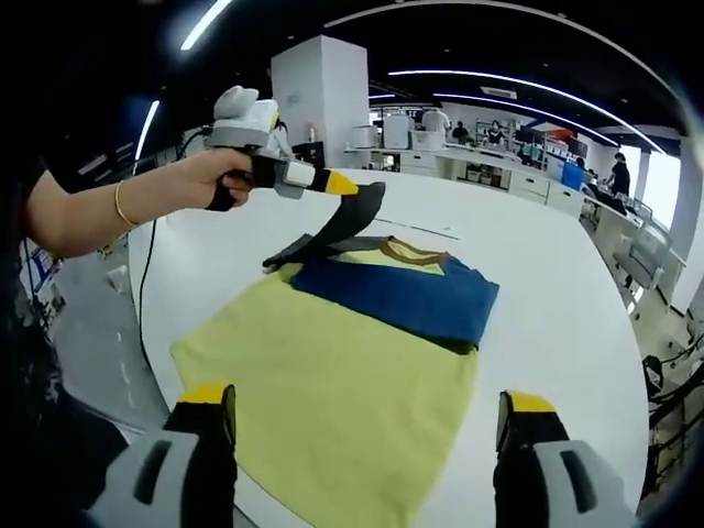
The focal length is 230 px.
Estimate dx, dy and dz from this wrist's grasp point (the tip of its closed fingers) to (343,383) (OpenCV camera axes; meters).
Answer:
(-0.030, 0.052, 0.097)

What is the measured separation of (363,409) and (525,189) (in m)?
2.315

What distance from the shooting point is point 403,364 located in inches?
9.33

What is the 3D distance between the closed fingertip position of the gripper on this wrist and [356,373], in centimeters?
11.6

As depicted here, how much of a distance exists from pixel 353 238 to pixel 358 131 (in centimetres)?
254.9

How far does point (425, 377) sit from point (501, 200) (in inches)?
29.82

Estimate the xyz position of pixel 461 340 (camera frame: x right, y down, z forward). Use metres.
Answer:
(0.117, 0.071, 0.250)

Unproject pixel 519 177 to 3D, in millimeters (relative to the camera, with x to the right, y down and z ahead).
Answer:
(1469, -957, 1643)

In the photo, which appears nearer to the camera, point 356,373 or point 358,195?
point 356,373

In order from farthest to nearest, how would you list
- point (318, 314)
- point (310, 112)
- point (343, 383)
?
1. point (310, 112)
2. point (318, 314)
3. point (343, 383)

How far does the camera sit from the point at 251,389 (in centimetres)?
21.8

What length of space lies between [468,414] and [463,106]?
21.522ft

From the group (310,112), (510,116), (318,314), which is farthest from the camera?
(510,116)

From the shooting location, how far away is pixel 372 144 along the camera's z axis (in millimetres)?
2441

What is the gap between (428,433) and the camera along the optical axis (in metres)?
0.172

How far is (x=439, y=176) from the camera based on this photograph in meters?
2.172

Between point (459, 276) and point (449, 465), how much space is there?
0.922 ft

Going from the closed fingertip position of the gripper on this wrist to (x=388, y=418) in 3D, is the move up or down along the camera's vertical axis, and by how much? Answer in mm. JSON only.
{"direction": "down", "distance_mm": 75}

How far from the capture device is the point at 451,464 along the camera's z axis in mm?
144

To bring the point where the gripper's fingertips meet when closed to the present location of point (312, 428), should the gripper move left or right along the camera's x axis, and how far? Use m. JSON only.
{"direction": "left", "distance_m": 0.058}

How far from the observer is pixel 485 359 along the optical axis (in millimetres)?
236

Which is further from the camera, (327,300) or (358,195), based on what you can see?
(327,300)

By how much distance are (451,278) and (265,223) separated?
516 mm

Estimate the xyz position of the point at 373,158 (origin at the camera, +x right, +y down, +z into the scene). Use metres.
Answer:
(0.160, -1.702, 2.940)

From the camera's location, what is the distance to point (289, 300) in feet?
1.083

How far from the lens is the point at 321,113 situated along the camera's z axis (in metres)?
2.343

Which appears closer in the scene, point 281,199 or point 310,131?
point 281,199
